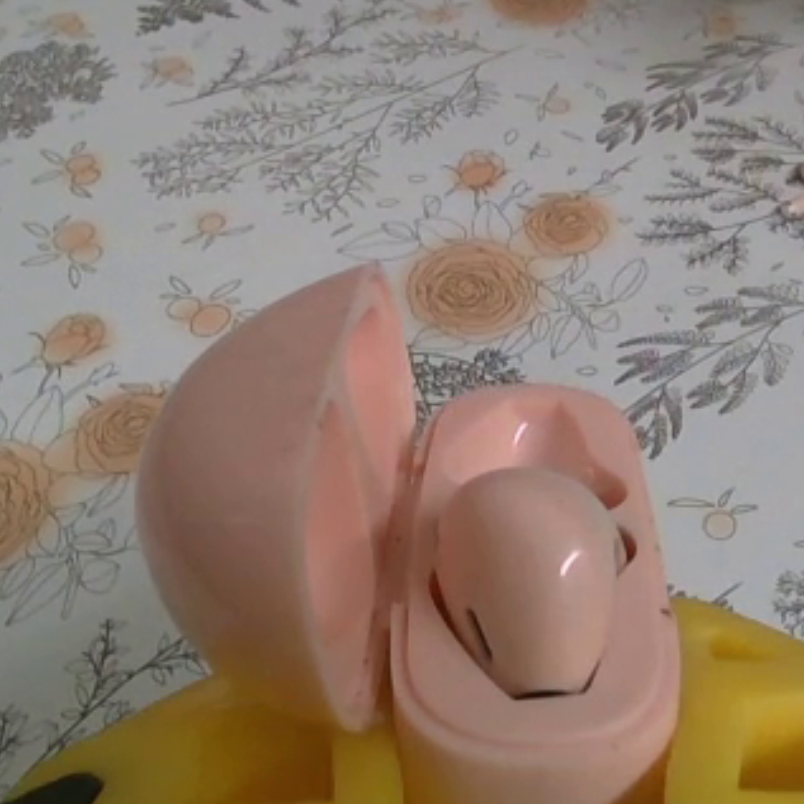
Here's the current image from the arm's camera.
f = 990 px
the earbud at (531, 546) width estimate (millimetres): 13
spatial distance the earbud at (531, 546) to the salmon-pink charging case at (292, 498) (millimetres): 16
